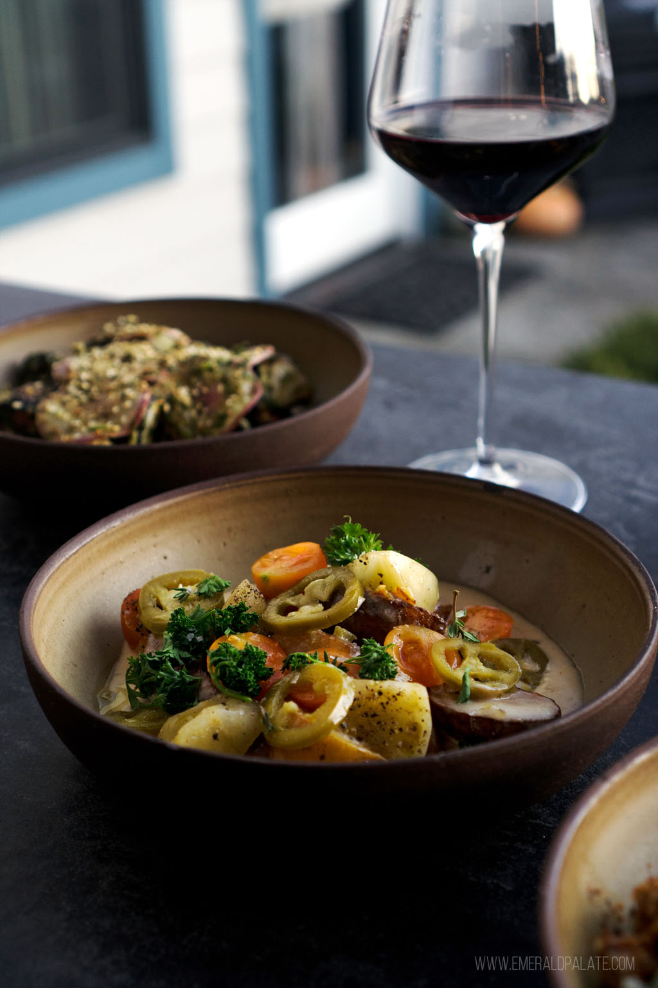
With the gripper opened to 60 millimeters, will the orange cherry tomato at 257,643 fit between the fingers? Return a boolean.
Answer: true
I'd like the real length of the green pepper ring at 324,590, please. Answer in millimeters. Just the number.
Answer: 37
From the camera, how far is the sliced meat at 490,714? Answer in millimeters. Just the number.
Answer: 497
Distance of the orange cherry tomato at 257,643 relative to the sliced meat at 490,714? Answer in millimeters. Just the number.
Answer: 86
